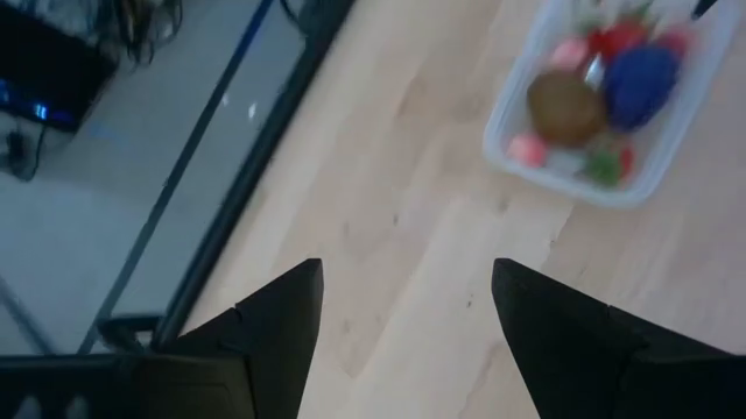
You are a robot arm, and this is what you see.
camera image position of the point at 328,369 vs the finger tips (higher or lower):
lower
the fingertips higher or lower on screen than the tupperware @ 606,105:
lower
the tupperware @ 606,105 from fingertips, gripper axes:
right by 16.8 cm, up by 3.5 cm and forward by 20.5 cm
